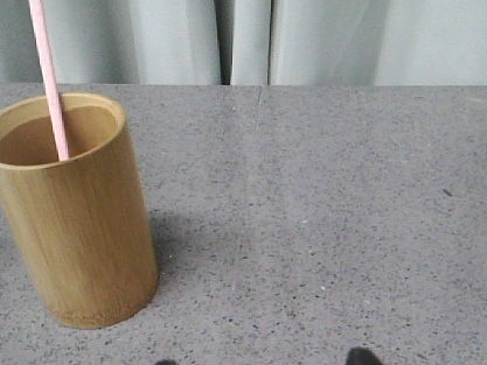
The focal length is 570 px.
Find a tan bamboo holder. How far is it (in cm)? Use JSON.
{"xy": [72, 208], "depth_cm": 30.7}
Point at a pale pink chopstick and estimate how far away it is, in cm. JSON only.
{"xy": [46, 67], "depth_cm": 33.9}
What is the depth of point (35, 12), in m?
0.32
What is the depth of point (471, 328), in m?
0.37
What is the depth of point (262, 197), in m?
0.48
